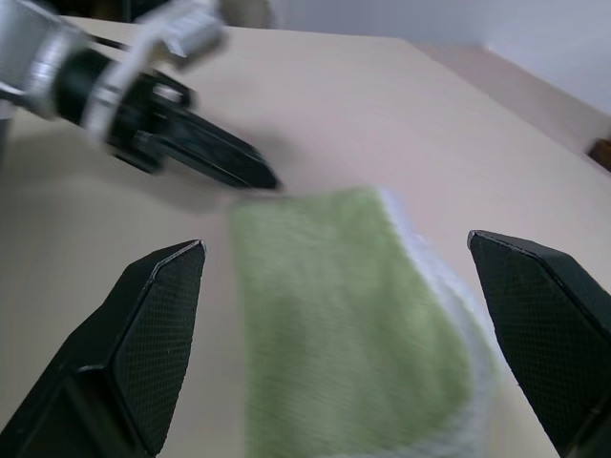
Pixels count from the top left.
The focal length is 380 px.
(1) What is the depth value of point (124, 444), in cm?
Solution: ~6.1 cm
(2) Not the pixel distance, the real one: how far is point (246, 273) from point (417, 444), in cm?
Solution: ~12.4 cm
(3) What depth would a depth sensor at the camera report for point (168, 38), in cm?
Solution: ~22.7 cm
